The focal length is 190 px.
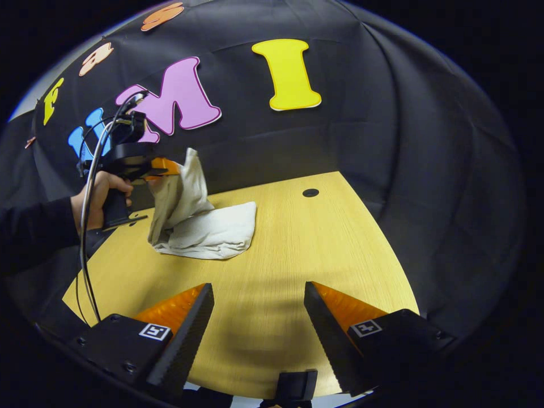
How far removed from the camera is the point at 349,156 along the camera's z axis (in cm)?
58.2

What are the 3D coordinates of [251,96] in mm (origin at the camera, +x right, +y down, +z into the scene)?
(-52, -364, 451)

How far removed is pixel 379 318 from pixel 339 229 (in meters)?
0.338

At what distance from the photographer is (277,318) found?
9.60 inches

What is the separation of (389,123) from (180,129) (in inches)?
27.87

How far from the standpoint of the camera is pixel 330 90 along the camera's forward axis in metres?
0.430

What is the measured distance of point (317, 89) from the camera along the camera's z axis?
1.415 ft

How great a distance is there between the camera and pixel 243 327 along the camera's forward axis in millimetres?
237

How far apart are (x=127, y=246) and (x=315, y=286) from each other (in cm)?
77.9

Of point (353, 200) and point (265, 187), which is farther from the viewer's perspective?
point (265, 187)

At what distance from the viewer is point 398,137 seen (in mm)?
467

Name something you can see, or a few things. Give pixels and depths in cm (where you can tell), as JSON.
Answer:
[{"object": "yellow table", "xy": [277, 266], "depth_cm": 35.1}, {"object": "cable", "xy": [83, 239]}, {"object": "white trousers", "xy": [209, 229], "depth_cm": 47.1}]

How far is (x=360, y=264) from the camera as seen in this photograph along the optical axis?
29.3 cm

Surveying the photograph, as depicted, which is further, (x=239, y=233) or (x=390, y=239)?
(x=390, y=239)

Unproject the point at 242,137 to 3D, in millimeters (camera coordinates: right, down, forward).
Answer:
(-91, -246, 547)

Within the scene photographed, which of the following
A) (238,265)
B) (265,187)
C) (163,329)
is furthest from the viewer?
(265,187)

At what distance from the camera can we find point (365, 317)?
0.079 meters

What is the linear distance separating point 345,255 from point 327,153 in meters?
0.416
